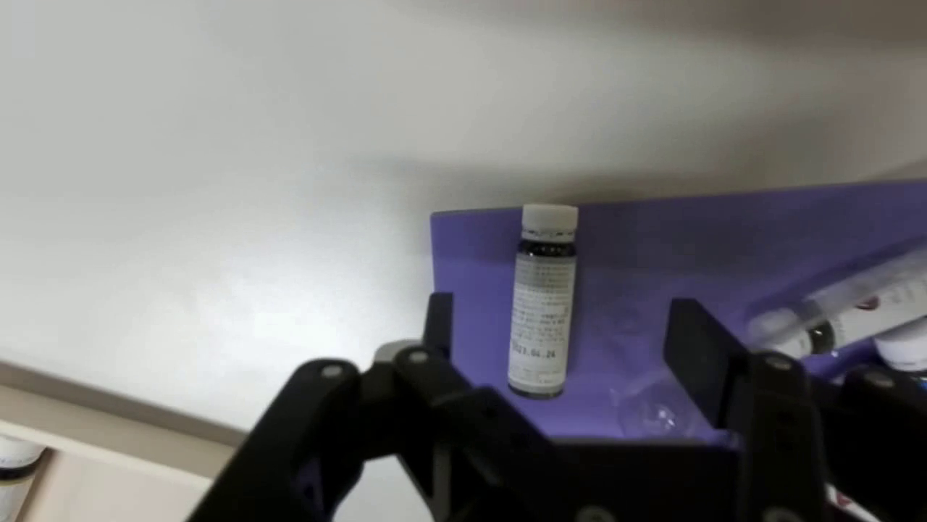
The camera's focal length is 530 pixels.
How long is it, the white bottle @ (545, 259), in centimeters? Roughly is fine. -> about 8 centimetres
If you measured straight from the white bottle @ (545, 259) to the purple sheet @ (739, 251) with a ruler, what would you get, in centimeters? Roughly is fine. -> about 9 centimetres
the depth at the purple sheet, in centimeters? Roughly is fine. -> about 23 centimetres
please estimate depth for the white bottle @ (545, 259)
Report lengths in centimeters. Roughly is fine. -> about 21 centimetres
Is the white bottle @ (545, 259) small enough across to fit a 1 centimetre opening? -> no
